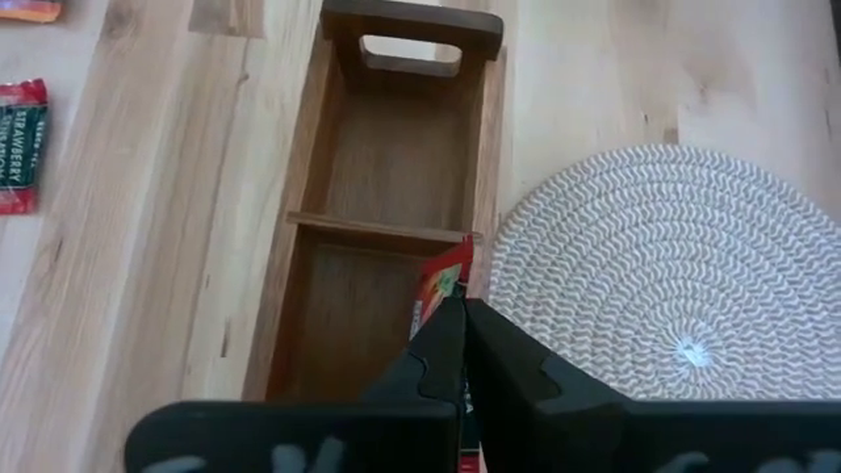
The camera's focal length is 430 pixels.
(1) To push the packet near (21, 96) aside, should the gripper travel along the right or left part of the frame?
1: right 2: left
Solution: 2
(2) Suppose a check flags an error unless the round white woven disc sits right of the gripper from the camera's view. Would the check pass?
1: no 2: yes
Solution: 2
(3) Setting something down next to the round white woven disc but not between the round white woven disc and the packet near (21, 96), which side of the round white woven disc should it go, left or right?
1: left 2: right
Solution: 2
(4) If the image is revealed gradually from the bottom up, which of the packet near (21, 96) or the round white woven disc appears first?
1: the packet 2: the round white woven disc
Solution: 2
